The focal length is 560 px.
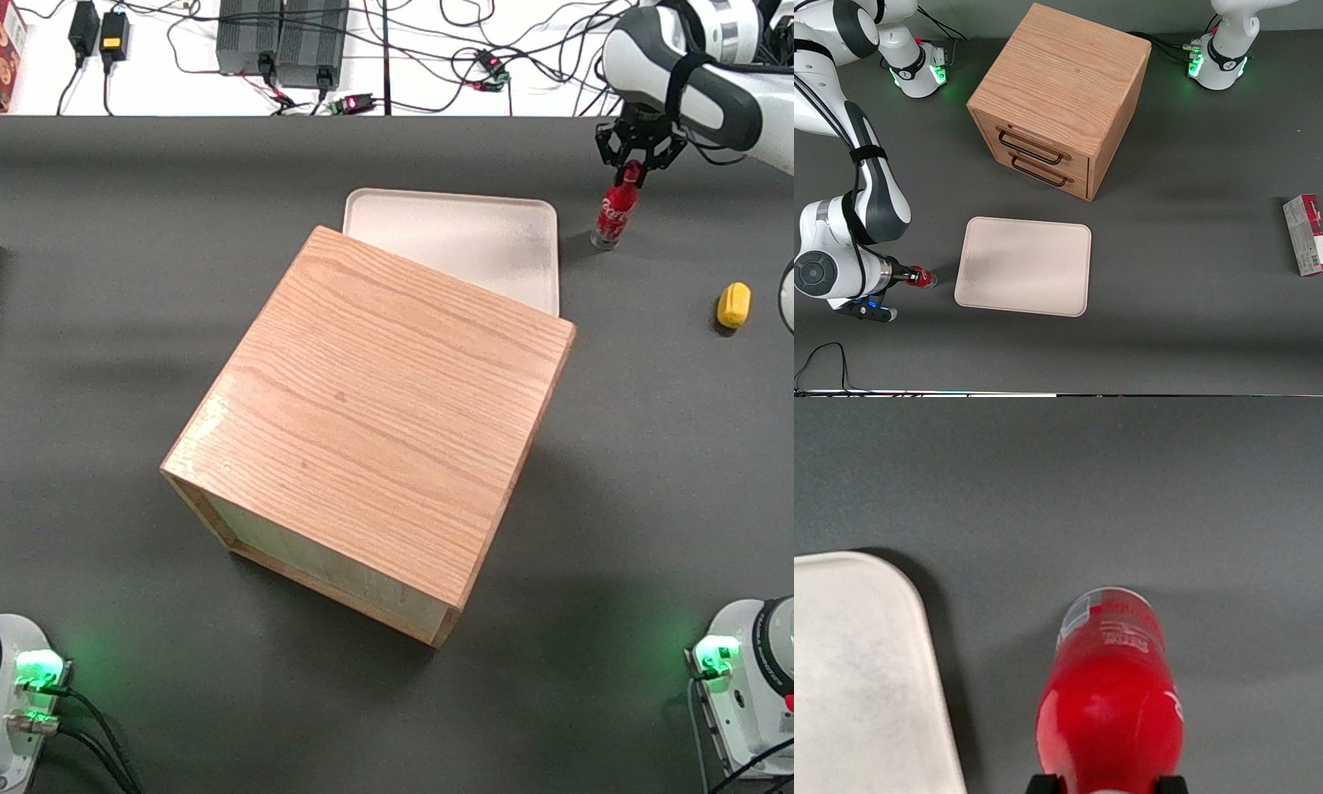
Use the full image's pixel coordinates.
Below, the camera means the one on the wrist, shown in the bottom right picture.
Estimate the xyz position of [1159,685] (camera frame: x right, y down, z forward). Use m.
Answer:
(0.033, 0.029, 0.178)

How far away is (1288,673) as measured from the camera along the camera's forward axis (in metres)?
0.29

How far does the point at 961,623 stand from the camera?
0.29 m

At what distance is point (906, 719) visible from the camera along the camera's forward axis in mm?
305

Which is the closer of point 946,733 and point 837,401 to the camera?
point 837,401

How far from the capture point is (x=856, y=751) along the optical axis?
1.019 feet

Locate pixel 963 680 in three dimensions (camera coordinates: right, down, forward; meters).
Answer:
(-0.049, 0.045, 0.300)

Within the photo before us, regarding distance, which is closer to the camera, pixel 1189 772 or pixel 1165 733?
pixel 1165 733

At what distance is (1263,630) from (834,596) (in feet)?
0.72

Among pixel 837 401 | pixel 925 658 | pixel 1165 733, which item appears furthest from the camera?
pixel 925 658

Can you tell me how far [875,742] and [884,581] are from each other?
3.52 inches

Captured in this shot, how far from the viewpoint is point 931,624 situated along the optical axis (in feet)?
0.96

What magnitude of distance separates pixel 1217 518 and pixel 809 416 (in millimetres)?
197

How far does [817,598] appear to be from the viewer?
11.45 inches

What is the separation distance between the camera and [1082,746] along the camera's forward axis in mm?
157

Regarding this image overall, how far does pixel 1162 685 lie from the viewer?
0.18m

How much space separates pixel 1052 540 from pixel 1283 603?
0.415ft
